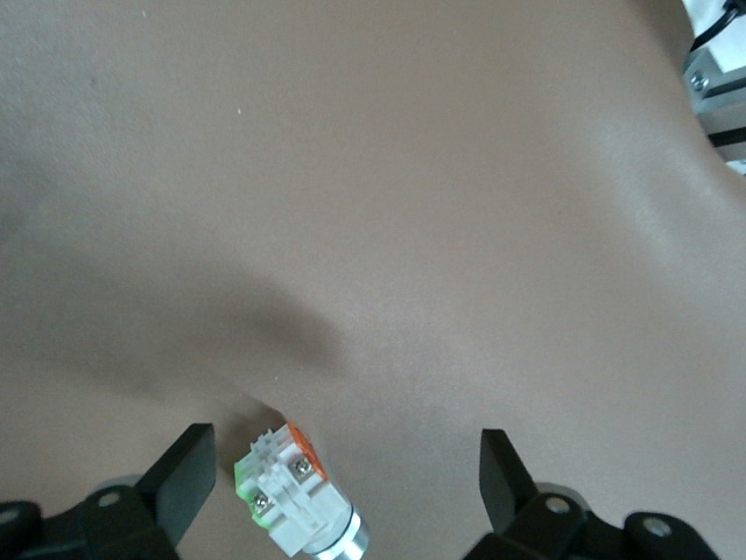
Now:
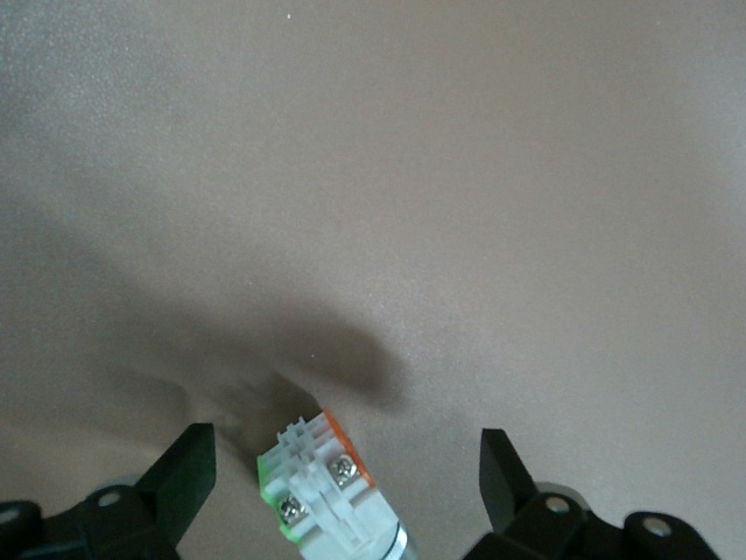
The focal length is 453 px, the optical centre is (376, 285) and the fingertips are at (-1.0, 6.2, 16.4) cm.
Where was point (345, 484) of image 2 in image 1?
[302, 479]
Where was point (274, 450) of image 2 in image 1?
[248, 457]
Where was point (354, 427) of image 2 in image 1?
[315, 434]
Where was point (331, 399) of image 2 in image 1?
[294, 412]
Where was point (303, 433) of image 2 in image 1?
[270, 441]
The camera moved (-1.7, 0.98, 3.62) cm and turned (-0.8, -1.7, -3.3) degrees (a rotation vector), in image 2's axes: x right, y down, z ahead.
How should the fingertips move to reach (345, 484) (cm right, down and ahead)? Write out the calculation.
In image 1: (302, 479)
Lens distortion: small
With the camera's turn undone = (302, 479) rotated by (0.8, 1.7, 3.3) degrees = (305, 467)
Shift in x = 305 − 345 = -40 px
Pixels from centre = 305 − 376 = -71 px
Depth = (focal length × move right − pixels from centre × move ahead) / shift = (453 × (-1.7) − (-71) × 3.62) / (-40) = (-770.1 − (-257.02)) / (-40) = -513.08 / (-40) = 12.8 cm
Right of the camera = (x − centre x) × depth / focal length = (345 − 376) × 12.8 / 453 = -0.9 cm
Down from the camera = (y − centre y) × depth / focal length = (484 − 285) × 12.8 / 453 = 5.6 cm
Offset = (right, down, depth) − fingertips = (-0.9, 5.6, 12.8) − (-1.0, 6.2, 16.4) = (0.1, -0.6, -3.6) cm
Would the fingertips close on that exact spot? maybe
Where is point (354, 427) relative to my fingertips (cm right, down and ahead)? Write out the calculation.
In image 1: (315, 434)
Lens distortion: small
With the camera's turn undone = (315, 434) rotated by (0.8, 1.7, 3.3) degrees = (321, 423)
Shift in x = 321 − 354 = -33 px
Pixels from centre = 321 − 376 = -55 px
Depth = (focal length × move right − pixels from centre × move ahead) / shift = (453 × (-1.7) − (-55) × 3.62) / (-33) = (-770.1 − (-199.1)) / (-33) = -571 / (-33) = 17.3 cm
Right of the camera = (x − centre x) × depth / focal length = (354 − 376) × 17.3 / 453 = -0.8 cm
Down from the camera = (y − centre y) × depth / focal length = (427 − 285) × 17.3 / 453 = 5.4 cm
Offset = (right, down, depth) − fingertips = (-0.8, 5.4, 17.3) − (-1.0, 6.2, 16.4) = (0.2, -0.8, 0.9) cm
Would the fingertips close on that exact spot? maybe
